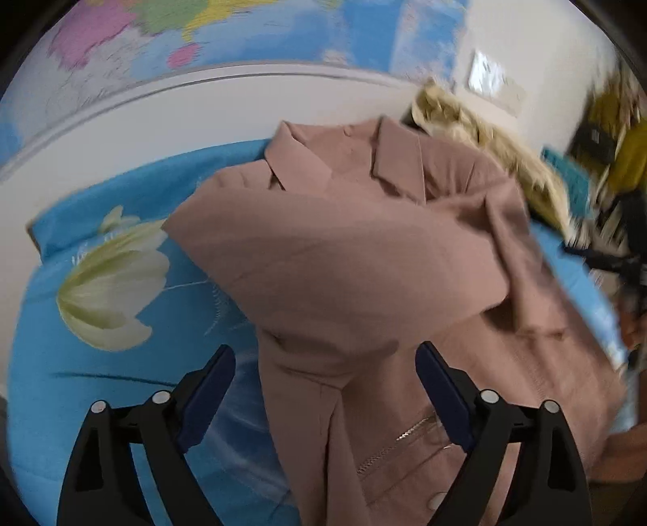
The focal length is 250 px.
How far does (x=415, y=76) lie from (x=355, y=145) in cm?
17.0

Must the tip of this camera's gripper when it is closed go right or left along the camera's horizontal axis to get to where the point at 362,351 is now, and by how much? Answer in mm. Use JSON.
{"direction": "right", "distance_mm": 22}

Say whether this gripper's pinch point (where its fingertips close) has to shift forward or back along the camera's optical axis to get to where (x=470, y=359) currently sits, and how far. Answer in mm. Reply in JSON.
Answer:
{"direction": "forward", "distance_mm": 22}

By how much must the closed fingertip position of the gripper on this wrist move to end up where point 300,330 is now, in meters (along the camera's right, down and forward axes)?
(-0.013, -0.005, 0.008)

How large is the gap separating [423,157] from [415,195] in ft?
0.19

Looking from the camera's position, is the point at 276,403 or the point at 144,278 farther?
the point at 144,278

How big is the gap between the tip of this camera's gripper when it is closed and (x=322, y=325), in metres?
0.01

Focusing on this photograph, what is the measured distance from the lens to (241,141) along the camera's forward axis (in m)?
0.27

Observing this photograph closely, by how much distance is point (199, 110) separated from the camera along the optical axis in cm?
21.5

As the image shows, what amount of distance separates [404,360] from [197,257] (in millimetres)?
155

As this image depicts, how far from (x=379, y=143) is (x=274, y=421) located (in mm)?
317

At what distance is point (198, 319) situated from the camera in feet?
0.54

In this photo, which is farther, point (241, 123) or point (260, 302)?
point (241, 123)

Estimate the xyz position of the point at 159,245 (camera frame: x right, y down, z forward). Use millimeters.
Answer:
(-157, -31, 201)

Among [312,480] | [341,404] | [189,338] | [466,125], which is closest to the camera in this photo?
[312,480]

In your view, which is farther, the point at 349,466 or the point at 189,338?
the point at 189,338

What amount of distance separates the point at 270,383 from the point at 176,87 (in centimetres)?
30.8

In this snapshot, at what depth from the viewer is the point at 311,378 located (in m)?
0.14

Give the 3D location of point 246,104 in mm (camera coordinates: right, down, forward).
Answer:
(-92, -207, 235)

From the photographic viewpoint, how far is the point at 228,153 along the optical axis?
263 millimetres

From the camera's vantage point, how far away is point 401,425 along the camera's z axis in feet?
0.41

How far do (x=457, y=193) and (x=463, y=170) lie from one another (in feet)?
0.11

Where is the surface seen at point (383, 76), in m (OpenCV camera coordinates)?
(0.086, -0.287, 0.260)

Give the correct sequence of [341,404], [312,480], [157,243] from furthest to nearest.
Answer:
[157,243] > [341,404] > [312,480]

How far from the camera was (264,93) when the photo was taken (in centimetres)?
23.3

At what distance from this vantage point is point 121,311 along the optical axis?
0.15 metres

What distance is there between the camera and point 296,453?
0.11m
